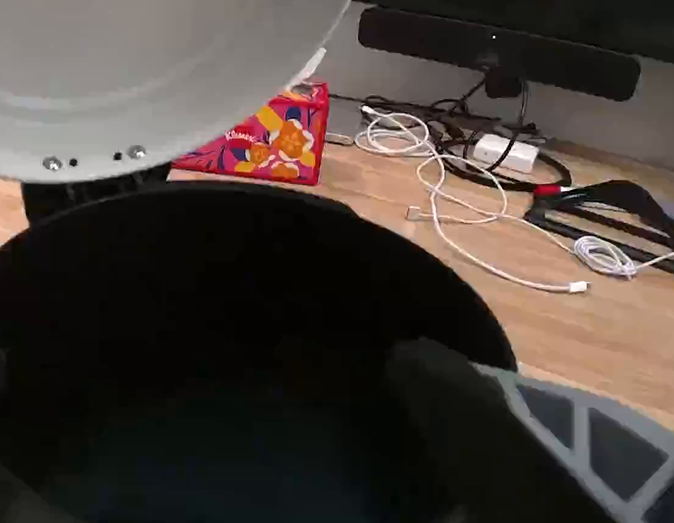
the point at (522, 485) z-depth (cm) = 8.3
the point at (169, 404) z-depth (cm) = 24.8
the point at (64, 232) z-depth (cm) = 17.9
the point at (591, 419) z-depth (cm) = 8.6
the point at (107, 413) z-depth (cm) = 23.1
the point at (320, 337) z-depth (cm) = 23.6
